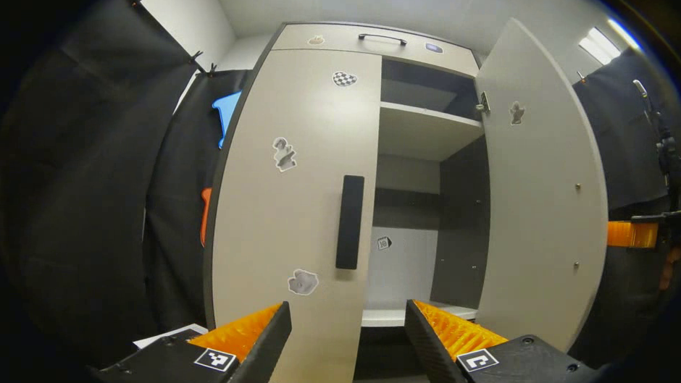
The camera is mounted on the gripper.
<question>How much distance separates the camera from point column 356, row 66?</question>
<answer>15.2 in</answer>
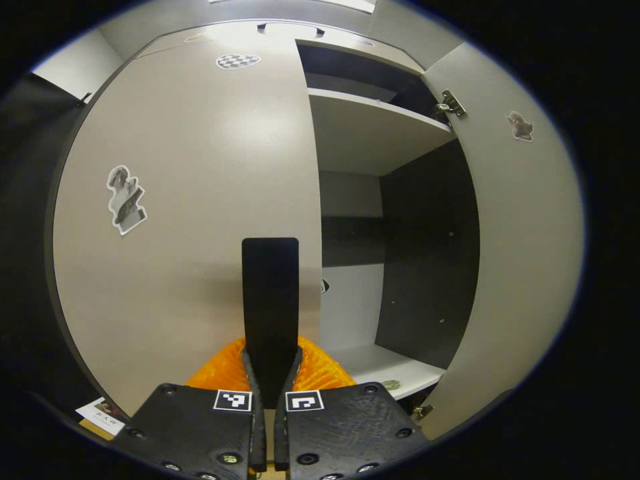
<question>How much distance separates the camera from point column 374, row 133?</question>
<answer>10.0 in</answer>
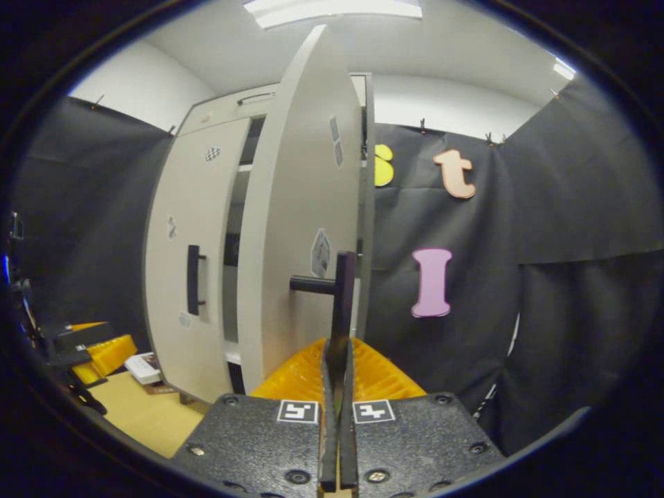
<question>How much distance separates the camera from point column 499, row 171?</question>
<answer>31.2 in</answer>
